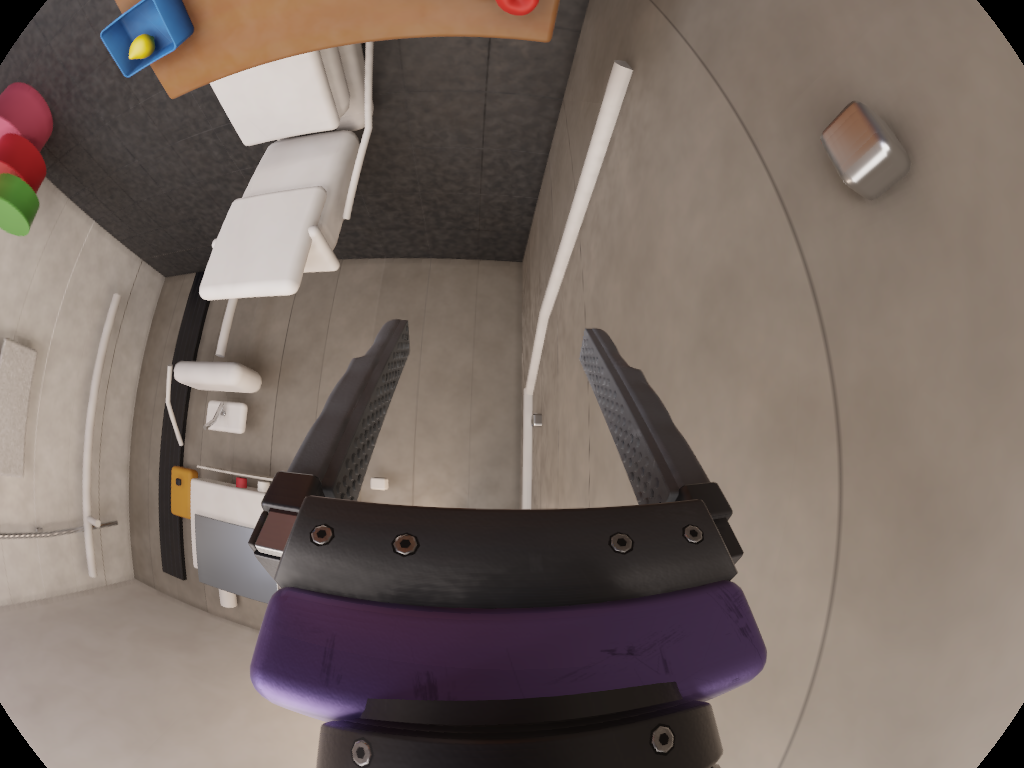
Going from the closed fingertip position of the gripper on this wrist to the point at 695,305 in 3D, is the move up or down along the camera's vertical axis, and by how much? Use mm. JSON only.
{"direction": "up", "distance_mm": 70}

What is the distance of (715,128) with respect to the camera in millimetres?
291

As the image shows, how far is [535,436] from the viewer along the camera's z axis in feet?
4.881

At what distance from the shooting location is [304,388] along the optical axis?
190.8 centimetres

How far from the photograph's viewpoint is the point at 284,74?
57.6cm

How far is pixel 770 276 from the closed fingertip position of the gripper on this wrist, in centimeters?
25.6

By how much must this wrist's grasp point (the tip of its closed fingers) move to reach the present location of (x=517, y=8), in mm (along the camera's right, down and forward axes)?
(13, -379, 72)

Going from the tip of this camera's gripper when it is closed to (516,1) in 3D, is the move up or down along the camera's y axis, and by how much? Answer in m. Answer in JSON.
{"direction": "up", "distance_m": 0.386}

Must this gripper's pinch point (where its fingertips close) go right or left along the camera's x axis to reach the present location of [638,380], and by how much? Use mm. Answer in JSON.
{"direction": "right", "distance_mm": 53}

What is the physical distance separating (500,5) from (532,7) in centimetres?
3.5

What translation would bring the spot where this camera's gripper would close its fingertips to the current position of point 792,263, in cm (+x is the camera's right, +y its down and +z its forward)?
(23.4, -7.7, 5.5)

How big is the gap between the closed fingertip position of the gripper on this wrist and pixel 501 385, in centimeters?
186.4

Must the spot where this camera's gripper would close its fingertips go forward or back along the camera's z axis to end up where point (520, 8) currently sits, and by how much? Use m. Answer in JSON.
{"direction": "forward", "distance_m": 0.072}

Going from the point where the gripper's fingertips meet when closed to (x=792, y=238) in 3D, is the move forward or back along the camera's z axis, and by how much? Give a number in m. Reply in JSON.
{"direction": "forward", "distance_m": 0.050}

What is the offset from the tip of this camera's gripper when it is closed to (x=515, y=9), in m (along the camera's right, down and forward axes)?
(0.011, -0.378, 0.073)

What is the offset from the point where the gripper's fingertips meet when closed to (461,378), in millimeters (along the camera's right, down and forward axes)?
(-275, -10, 1850)

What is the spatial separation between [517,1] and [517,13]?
0.62 inches

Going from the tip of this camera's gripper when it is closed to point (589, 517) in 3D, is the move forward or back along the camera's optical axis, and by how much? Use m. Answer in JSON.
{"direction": "back", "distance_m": 0.104}

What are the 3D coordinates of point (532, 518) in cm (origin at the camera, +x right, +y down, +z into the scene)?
(0.4, 2.4, 6.2)
